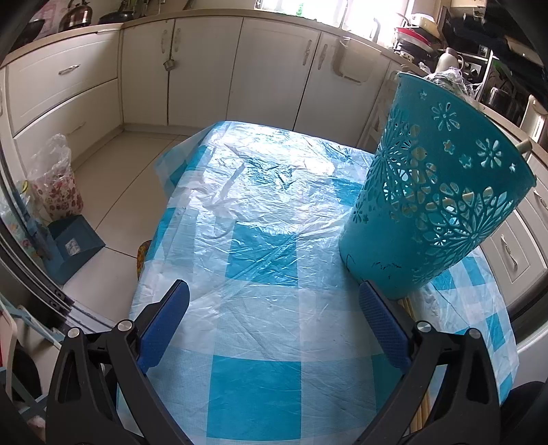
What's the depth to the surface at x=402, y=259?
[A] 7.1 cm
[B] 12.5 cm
B
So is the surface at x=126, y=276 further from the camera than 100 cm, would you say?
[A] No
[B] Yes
A
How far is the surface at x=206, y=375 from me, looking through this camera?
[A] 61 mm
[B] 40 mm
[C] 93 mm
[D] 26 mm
C
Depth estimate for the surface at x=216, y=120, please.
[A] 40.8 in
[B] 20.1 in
A
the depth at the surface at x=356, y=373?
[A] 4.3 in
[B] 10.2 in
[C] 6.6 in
A
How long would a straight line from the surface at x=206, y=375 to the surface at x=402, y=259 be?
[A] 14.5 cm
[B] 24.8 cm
A
